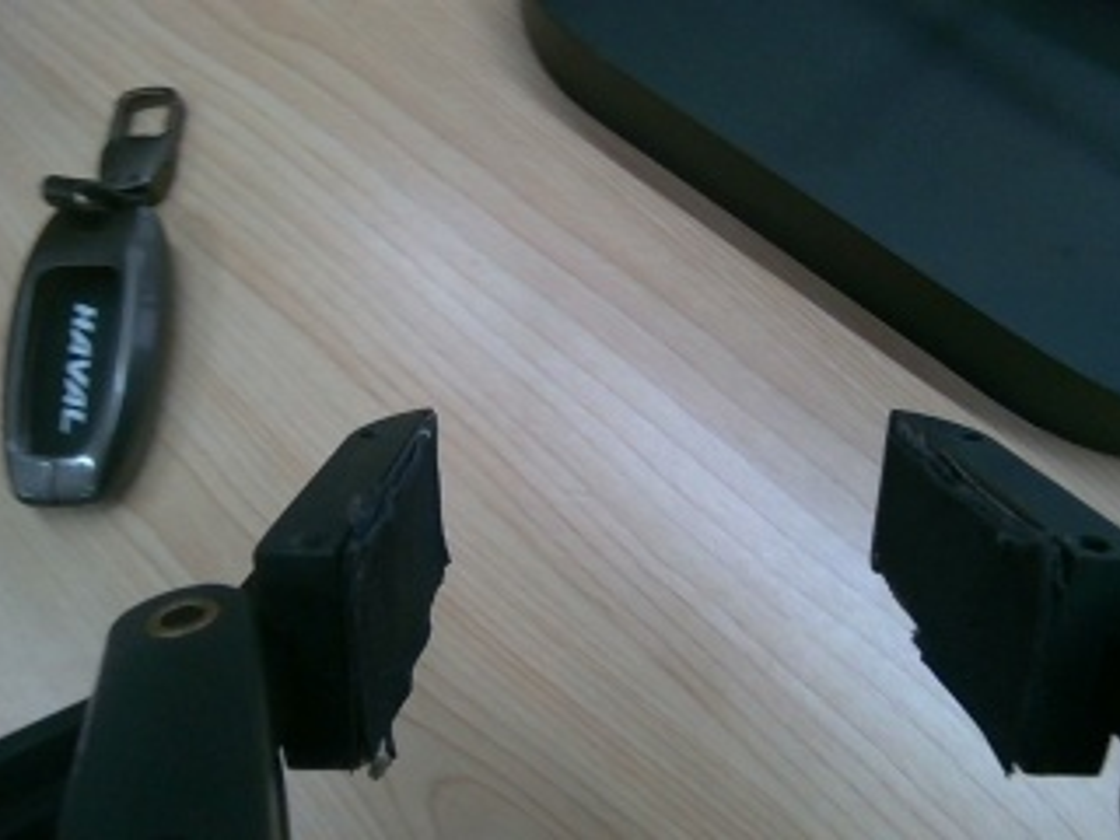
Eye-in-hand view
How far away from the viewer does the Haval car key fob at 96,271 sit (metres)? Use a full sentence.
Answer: The distance from the camera to the Haval car key fob at 96,271 is 0.208 m.
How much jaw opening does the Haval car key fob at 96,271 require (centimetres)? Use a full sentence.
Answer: To fit around the Haval car key fob at 96,271, the fingers should spread 3.9 cm.
